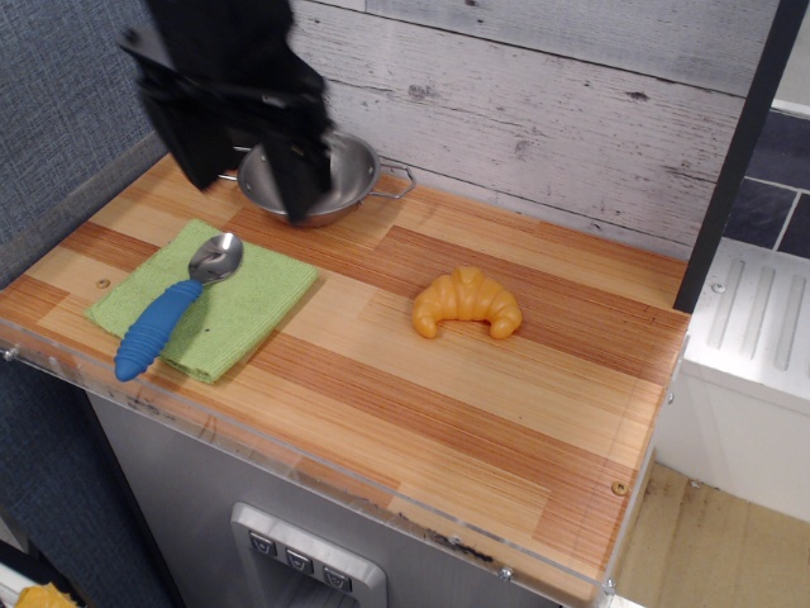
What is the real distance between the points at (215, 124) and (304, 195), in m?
0.067
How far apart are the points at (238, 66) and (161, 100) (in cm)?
4.8
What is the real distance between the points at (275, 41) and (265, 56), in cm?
1.0
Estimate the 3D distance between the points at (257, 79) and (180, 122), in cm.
6.0
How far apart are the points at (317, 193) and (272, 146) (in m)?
0.042
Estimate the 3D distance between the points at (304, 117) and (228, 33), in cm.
4.0
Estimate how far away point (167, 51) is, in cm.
29.0
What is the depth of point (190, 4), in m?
0.263
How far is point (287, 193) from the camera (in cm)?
31.0
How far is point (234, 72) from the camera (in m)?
0.289
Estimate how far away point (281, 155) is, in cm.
29.2
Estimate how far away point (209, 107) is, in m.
0.314
